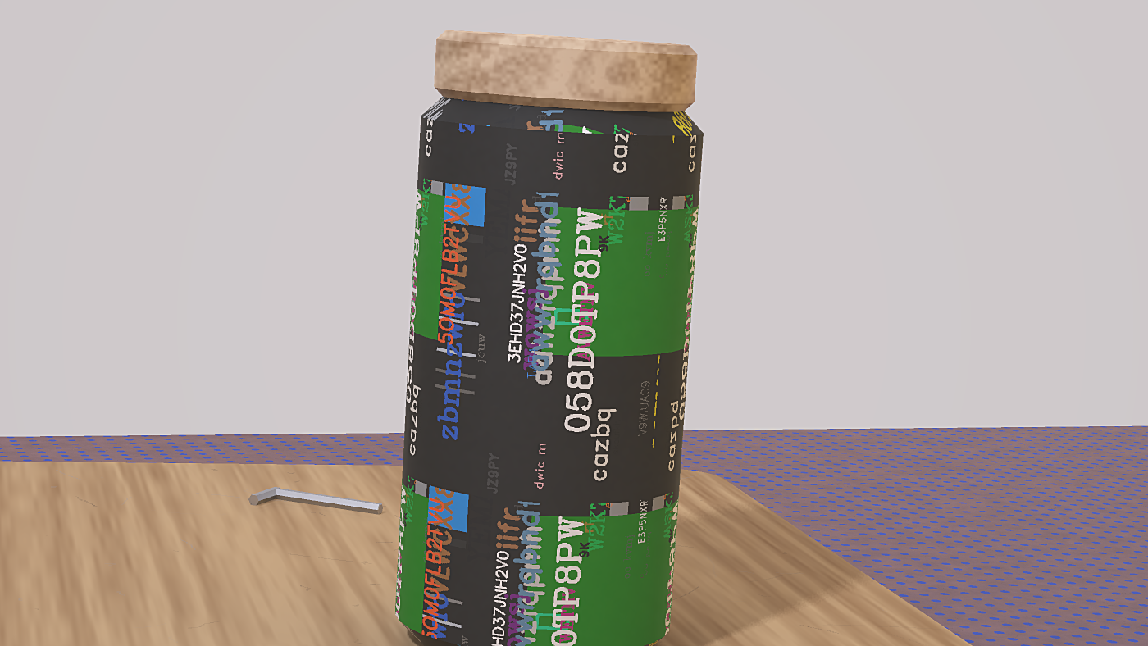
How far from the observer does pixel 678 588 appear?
62.0 centimetres

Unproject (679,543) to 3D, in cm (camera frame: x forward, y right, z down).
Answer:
(67.3, 3.0, 6.4)

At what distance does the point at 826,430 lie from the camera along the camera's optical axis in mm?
5566

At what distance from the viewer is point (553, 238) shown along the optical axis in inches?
20.21

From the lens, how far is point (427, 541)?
534 millimetres

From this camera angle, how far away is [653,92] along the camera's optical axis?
20.44 inches

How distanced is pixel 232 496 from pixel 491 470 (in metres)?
0.20

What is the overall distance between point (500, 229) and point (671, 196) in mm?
40

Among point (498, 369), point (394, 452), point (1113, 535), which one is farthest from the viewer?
point (394, 452)

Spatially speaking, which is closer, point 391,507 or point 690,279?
point 690,279

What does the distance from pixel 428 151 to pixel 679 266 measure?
0.206 feet

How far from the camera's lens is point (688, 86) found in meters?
0.53

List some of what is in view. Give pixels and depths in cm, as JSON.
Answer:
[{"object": "hex key", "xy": [315, 500], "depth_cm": 69.3}]

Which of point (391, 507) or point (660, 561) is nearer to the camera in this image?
point (660, 561)

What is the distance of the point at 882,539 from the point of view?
173.91 inches

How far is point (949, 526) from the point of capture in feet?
14.98

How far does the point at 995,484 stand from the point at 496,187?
4.62m

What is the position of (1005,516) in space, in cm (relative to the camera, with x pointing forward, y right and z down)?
(469.2, 86.7, 38.9)
